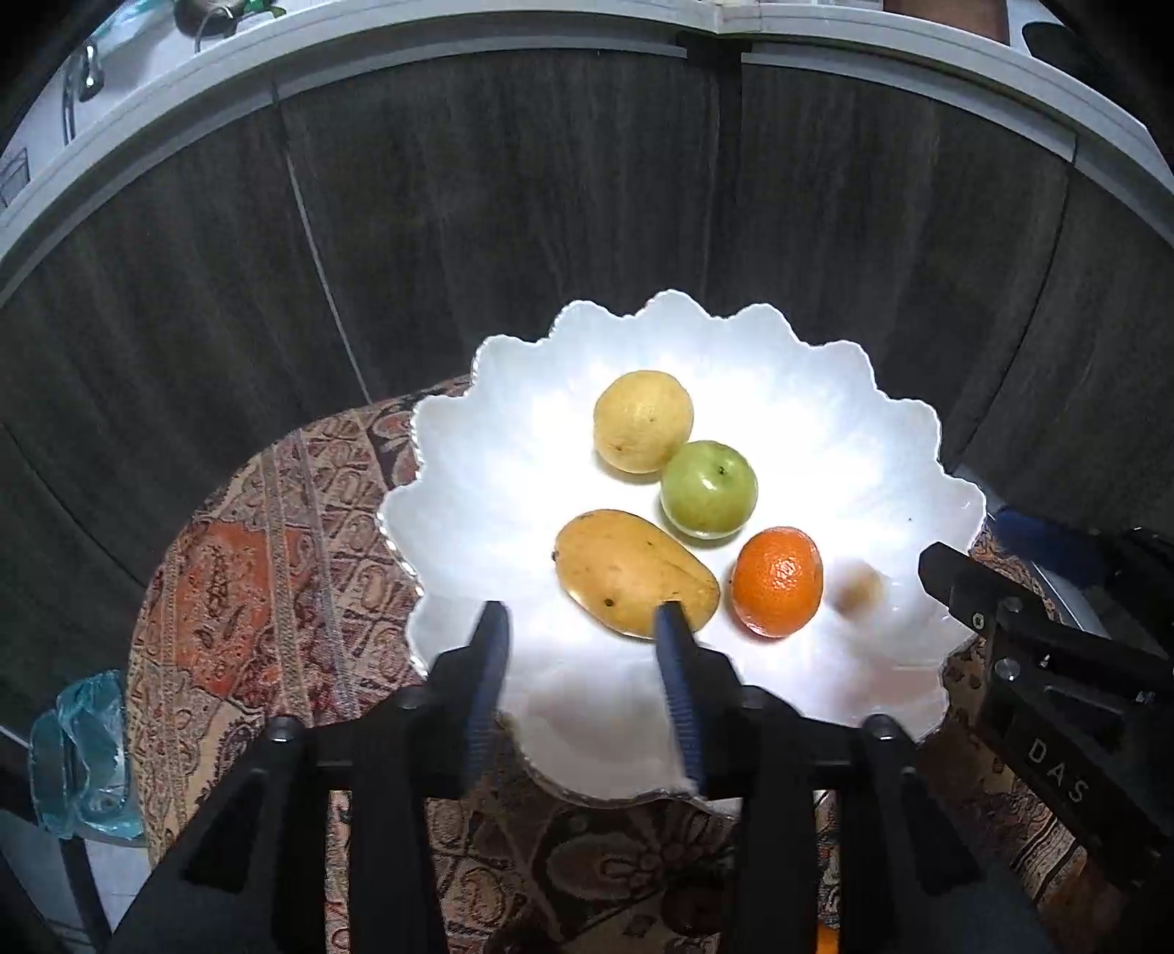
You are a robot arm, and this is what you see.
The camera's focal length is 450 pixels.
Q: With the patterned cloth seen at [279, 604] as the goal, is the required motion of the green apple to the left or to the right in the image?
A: left
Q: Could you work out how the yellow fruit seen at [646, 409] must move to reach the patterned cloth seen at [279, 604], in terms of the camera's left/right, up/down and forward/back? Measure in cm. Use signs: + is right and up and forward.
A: [-20.7, -10.6, -0.7]
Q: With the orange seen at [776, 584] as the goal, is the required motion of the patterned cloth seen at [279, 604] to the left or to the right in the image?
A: right
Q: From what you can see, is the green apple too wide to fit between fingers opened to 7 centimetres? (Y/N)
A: N
